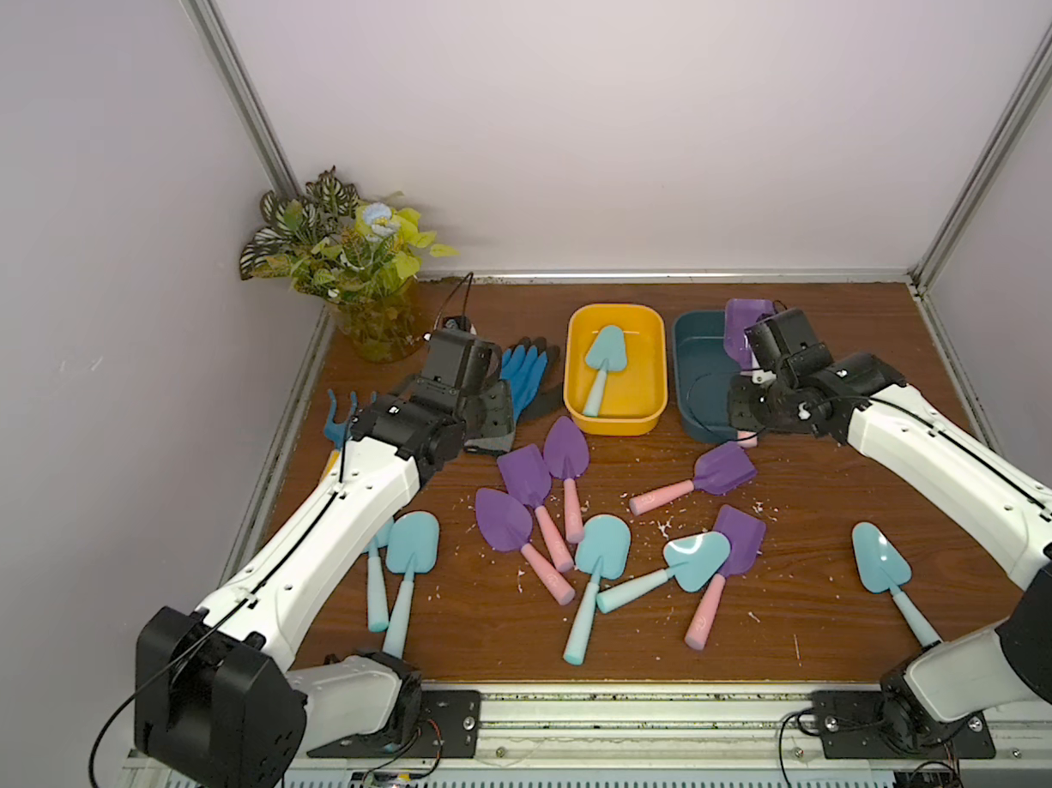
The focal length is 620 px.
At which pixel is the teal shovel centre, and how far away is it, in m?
(602, 546), 0.884 m
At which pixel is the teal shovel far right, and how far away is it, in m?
(882, 568), 0.857 m
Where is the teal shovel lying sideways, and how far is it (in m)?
(691, 560), 0.875 m
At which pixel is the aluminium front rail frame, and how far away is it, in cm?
(574, 770), 72.9 cm
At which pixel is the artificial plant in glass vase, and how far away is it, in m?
(358, 252), 0.996 m
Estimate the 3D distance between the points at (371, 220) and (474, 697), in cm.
68.4
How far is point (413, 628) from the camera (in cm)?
82.8
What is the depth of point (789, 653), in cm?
80.1
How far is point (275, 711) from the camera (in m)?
0.412
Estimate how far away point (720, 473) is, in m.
0.958
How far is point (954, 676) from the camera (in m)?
0.583
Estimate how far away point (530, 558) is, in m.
0.867
